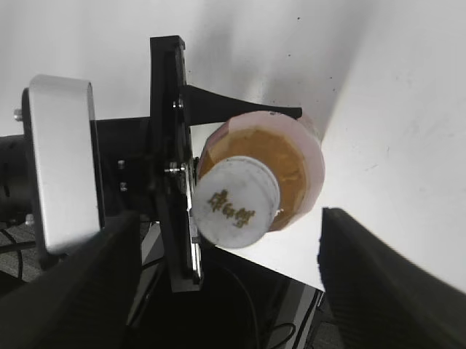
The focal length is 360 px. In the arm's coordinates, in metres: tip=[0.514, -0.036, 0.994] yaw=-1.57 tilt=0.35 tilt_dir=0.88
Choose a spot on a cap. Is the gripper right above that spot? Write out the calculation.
Cap: at (234, 202)
Where the gripper would land: (231, 236)
Gap right in the picture ≈ 0.002 m
Gap up in the picture ≈ 0.014 m
Picture right, in the arm's axes = (cos(yaw), sin(yaw)) = (cos(-1.57), sin(-1.57)) = (0.001, -1.000)
Picture up, in the arm's axes = (-sin(yaw), cos(yaw)) = (1.000, 0.001)
Move = gap right * picture right + gap up * picture up = 0.002 * (0.001, -1.000) + 0.014 * (1.000, 0.001) = (0.014, -0.002) m
New position = tip + move = (0.514, -0.036) + (0.014, -0.002) = (0.528, -0.038) m
Distance to move = sqrt(0.014^2 + (-0.002)^2) = 0.014 m
Lined up (within 0.02 m)? 0.014 < 0.02, so yes
